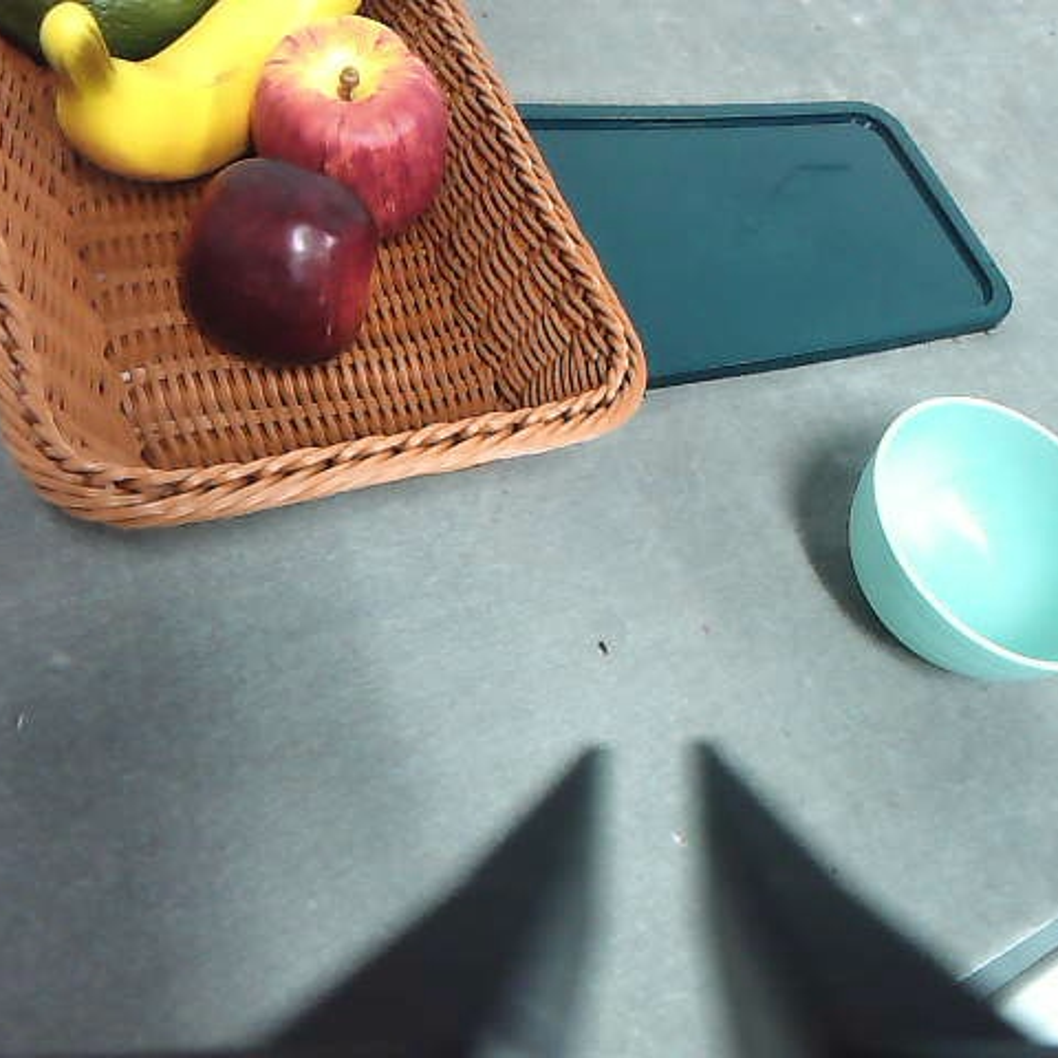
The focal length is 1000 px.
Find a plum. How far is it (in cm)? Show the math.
Position in the image: (283, 256)
Opposite edges: (250, 356), (312, 170)
Apparent size = sqrt((312 - 250)^2 + (356 - 170)^2) = 196 px
Real size ≈ 6.5 cm
Distance from the camera = focal length * real size / apparent size = 1000 * 6.5 / 196 = 33.2 cm
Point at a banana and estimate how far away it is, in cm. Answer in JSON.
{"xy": [184, 87], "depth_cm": 34.2}
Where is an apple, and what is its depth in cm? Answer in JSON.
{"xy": [353, 115], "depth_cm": 34.4}
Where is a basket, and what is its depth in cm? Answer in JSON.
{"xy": [547, 375], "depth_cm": 37.3}
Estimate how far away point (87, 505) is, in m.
0.263
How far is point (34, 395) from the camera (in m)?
0.268
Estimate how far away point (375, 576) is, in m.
0.346
